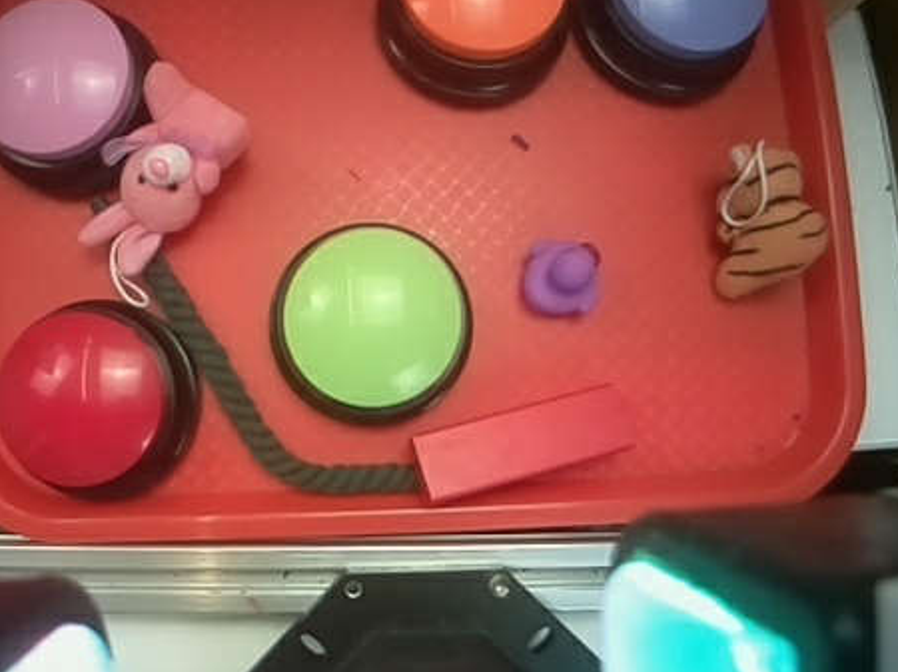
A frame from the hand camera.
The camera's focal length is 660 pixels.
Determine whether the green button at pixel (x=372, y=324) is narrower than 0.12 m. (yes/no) yes
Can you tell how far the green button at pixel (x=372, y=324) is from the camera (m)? 0.262 m
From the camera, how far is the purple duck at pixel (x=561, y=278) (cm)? 27.1 cm
